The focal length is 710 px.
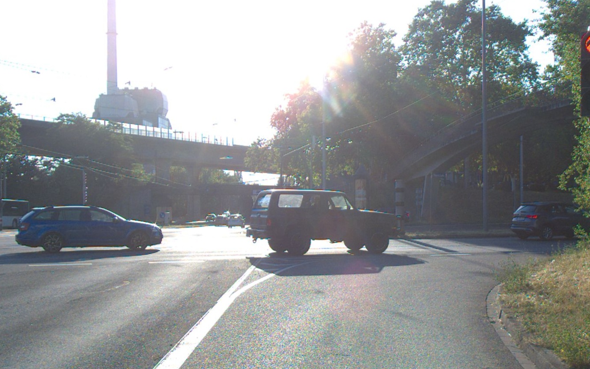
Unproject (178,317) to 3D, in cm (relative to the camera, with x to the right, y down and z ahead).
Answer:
(-158, 173, 973)

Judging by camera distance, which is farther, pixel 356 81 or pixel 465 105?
pixel 356 81

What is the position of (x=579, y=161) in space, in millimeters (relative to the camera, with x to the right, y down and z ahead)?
(5132, -391, 12615)

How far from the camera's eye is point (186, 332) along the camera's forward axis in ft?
28.5

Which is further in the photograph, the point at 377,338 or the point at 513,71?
the point at 513,71

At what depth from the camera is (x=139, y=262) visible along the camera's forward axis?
1941cm

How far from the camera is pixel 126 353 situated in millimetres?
7486

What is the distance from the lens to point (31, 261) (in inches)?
780

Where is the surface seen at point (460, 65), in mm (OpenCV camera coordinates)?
(17016, -11601, 72382)

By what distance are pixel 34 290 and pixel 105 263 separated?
19.0 feet

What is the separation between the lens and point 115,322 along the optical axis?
947cm

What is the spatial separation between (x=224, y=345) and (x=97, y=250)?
691 inches

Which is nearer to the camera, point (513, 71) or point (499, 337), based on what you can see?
point (499, 337)

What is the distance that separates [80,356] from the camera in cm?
740

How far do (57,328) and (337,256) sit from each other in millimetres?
12424

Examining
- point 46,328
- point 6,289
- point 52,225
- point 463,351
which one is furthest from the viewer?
point 52,225

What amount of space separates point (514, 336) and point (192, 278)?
813cm

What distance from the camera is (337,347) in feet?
25.2

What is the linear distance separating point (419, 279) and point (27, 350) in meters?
9.06

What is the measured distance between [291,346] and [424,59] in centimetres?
6897

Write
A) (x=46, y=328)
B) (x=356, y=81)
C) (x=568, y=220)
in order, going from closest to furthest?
(x=46, y=328) → (x=568, y=220) → (x=356, y=81)

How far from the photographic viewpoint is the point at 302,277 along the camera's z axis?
15230mm

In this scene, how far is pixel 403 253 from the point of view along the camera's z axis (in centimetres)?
2256
